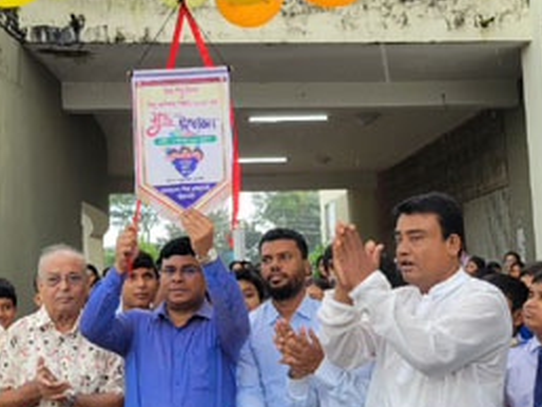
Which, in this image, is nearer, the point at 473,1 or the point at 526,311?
the point at 526,311

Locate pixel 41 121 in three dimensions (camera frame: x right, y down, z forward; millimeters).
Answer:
(-2281, -815, 8236)

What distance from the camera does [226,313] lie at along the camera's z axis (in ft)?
10.4

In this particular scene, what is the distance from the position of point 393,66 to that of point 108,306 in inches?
258

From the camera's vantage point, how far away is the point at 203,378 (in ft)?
10.4

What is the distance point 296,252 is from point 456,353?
1211mm

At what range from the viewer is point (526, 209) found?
10103 mm

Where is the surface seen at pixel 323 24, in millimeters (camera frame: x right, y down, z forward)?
(484, -1672, 7921)

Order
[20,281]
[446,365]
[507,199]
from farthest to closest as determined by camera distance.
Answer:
1. [507,199]
2. [20,281]
3. [446,365]

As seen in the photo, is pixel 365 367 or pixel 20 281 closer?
pixel 365 367

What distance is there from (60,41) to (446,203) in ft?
18.7

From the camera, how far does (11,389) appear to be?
3231 mm

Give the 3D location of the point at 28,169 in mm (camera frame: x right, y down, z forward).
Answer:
(-2269, -315, 7760)

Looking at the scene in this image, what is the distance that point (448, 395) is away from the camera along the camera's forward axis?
252cm

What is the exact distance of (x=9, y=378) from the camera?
329 cm

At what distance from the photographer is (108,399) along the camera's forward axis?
328cm

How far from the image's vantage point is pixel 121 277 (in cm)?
315

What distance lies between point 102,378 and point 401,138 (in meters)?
10.3

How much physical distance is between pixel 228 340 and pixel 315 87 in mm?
6730

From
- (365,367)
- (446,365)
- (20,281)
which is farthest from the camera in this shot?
(20,281)

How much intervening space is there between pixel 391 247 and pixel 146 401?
11762 millimetres

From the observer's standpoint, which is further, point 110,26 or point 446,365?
point 110,26

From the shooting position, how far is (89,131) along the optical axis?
10.9 m
